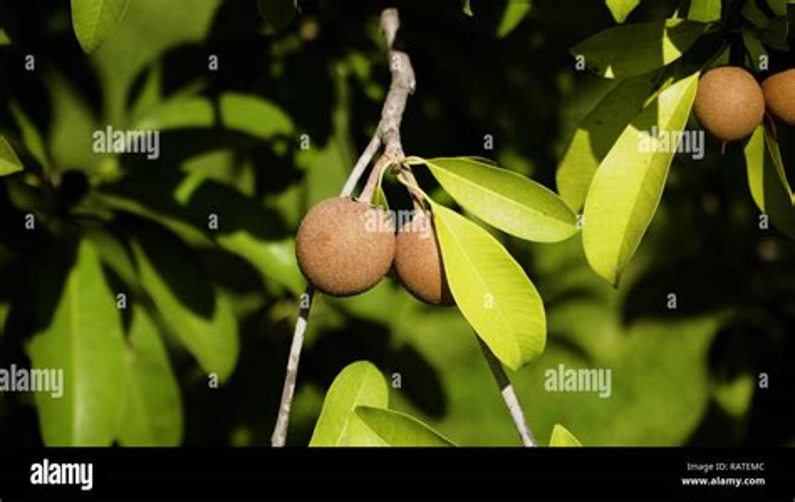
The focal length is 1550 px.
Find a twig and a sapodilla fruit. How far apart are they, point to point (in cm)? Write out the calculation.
Twig: pixel (364, 160), depth: about 77.2 cm
Sapodilla fruit: pixel (344, 245), depth: about 77.1 cm
Difference in the image plane: about 4.4 cm
Depth difference = 77.2 - 77.1 = 0.1 cm
Straight-line distance = sqrt(difference in the image plane^2 + depth difference^2) = sqrt(4.4^2 + 0.1^2) = 4.4 cm
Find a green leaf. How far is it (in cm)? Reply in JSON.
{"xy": [633, 182], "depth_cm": 83.1}
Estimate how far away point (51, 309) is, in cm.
95.8
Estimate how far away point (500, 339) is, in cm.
78.2
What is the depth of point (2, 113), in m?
1.000
